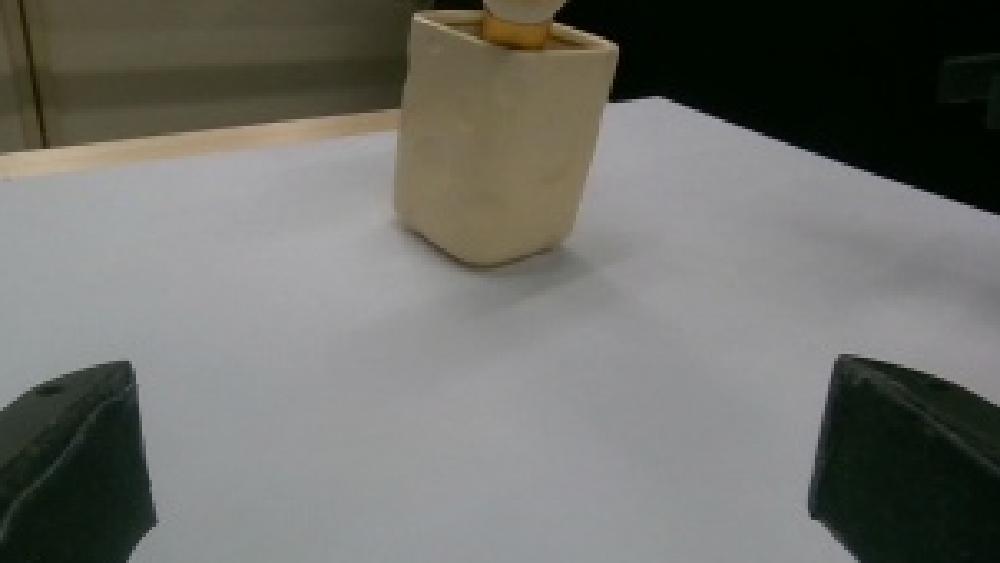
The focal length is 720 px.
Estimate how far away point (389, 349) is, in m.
0.302
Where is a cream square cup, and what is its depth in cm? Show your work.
Location: (501, 104)
Edge pixels: (478, 264), (512, 52)
Span in pixels = sqrt((512 - 478)**2 + (264 - 52)**2) = 215 px
Real span ~ 10.1 cm
Depth = focal length * real span / span in pixels = 720 * 10.1 / 215 = 33.8 cm
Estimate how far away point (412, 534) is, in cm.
22.0
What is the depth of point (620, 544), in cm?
22.7
